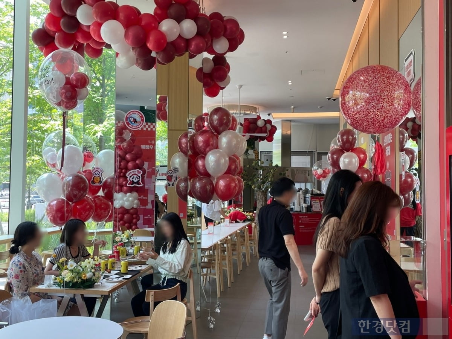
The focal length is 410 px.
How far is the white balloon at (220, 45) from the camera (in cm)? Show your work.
Endpoints: (221, 36), (221, 54)
Real size ≈ 19.7 cm
Size in pixels = 54 - 36 = 18 px
Distance = focal length · real size / size in pixels = 410 · 19.7 / 18 = 448.7 cm
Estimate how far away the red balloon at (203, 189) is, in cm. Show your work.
Endpoints: (202, 176), (202, 202)
Real size ≈ 31.2 cm
Size in pixels = 202 - 176 = 26 px
Distance = focal length · real size / size in pixels = 410 · 31.2 / 26 = 492.0 cm
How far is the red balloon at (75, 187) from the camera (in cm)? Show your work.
Endpoints: (75, 173), (75, 202)
Real size ≈ 30.1 cm
Size in pixels = 202 - 173 = 29 px
Distance = focal length · real size / size in pixels = 410 · 30.1 / 29 = 425.6 cm
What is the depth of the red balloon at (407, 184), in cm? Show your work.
Endpoints: (407, 171), (407, 193)
Real size ≈ 20.6 cm
Size in pixels = 193 - 171 = 22 px
Distance = focal length · real size / size in pixels = 410 · 20.6 / 22 = 383.9 cm
